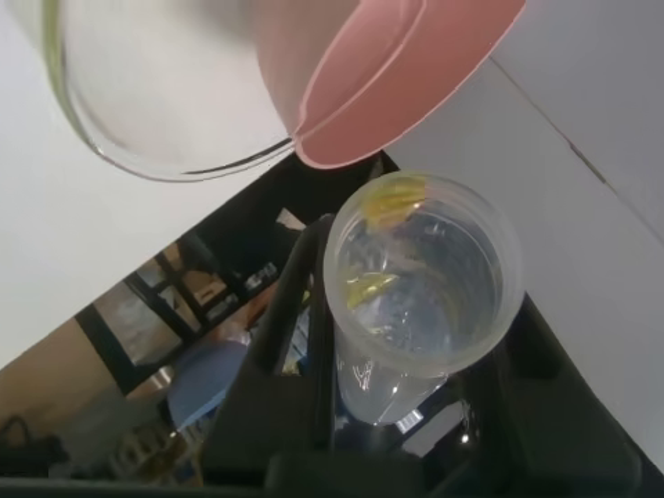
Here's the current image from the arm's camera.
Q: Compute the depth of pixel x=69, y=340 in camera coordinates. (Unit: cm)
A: 212.2 cm
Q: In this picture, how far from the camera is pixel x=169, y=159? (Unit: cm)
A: 27.6 cm
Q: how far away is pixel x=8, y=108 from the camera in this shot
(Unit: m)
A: 0.179 m
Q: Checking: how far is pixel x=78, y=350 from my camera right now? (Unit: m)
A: 2.260 m
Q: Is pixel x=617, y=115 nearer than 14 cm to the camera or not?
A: no
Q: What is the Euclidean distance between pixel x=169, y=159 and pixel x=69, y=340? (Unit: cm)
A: 220.7 cm
